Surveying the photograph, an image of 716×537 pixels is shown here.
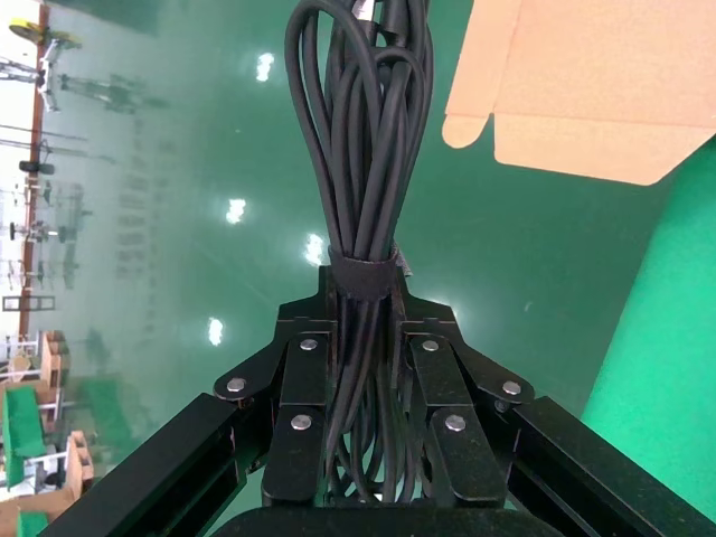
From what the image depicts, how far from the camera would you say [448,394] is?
0.104 metres

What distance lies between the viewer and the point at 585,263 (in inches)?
17.40

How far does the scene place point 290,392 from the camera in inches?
4.05

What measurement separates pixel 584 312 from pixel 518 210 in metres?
0.115

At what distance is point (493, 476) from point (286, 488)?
35 millimetres

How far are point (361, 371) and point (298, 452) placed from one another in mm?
67

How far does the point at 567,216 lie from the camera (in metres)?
0.454

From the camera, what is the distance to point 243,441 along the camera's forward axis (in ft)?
0.333

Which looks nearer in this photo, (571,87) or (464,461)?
(464,461)

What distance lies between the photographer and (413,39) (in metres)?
0.129

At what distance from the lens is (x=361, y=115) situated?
0.131m

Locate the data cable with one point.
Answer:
(363, 169)

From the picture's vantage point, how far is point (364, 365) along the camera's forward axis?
0.151 m

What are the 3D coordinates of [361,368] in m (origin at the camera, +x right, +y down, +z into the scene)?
(0.001, 0.031, 0.152)

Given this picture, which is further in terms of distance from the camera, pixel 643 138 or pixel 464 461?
pixel 643 138

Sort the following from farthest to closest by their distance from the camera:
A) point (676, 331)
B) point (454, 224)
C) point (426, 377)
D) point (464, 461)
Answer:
1. point (454, 224)
2. point (676, 331)
3. point (426, 377)
4. point (464, 461)

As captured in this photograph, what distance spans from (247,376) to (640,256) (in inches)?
15.59

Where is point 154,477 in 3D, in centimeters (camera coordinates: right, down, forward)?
(-3.5, 3.6, 8.0)
